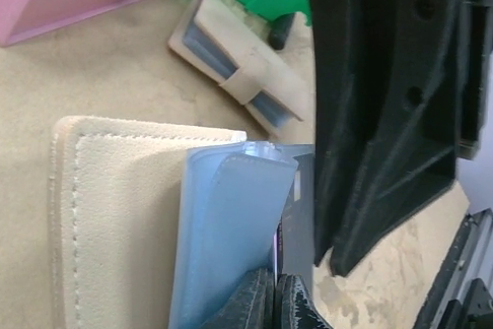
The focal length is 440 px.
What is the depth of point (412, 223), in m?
0.48
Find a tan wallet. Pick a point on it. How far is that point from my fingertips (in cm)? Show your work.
Where the fingertips would meet: pixel (278, 281), depth: about 14.8 cm
Tan wallet: pixel (214, 42), depth: about 28.5 cm
Ahead = object depth - fingertip depth = 28.5 - 14.8 = 13.7 cm
Right of the fingertips: about -4.8 cm
Down from the fingertips: about -13.3 cm
Straight-line distance = sqrt(ahead^2 + right^2 + down^2) = sqrt(13.7^2 + (-4.8)^2 + (-13.3)^2) = 19.7 cm
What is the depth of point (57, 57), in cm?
23.2
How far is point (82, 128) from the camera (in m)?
0.10
